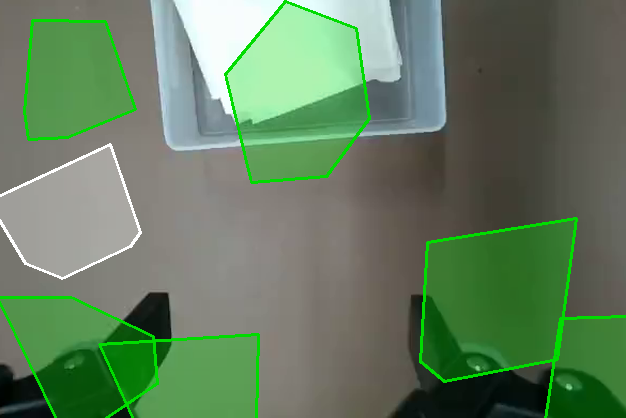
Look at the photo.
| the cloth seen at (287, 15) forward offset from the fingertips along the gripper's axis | 13.6 in. |
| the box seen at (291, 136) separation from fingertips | 13.9 in. |
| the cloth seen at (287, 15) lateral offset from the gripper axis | Left by 1.1 in. |
